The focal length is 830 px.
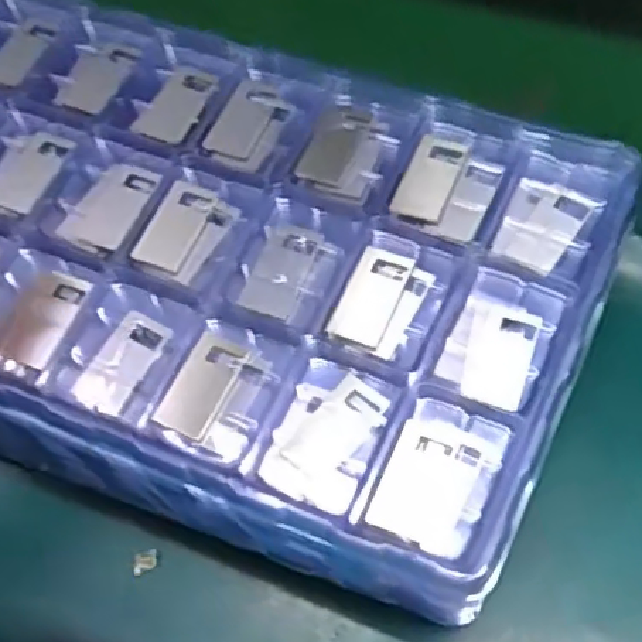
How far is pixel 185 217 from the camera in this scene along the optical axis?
37.8cm

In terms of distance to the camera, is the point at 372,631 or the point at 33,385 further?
the point at 372,631

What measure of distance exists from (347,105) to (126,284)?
0.132 meters

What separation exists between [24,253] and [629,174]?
26.1 cm

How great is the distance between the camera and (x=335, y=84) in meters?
0.405

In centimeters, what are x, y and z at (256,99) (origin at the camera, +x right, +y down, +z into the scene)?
(-2.9, -10.2, 41.0)

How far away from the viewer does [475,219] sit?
0.365 meters

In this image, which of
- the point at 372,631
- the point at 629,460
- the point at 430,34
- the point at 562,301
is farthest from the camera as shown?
the point at 430,34

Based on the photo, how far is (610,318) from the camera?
466mm

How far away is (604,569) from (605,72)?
1.157ft

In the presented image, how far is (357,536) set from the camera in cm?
29.8

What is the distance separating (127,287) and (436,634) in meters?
0.215

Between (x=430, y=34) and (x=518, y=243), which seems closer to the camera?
(x=518, y=243)

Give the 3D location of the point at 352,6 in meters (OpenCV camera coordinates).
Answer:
(0.025, -0.230, 0.655)

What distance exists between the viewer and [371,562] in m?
0.301

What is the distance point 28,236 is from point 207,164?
84 mm

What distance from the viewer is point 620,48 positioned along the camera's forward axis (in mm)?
589

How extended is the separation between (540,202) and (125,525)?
0.260 m

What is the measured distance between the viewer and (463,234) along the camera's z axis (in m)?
0.365

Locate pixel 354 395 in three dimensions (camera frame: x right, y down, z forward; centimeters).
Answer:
(1.4, 3.0, 33.2)

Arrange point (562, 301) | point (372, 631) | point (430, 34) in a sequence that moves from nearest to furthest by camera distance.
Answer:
1. point (562, 301)
2. point (372, 631)
3. point (430, 34)

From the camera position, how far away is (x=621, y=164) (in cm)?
36.1

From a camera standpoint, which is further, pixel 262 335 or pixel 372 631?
pixel 372 631
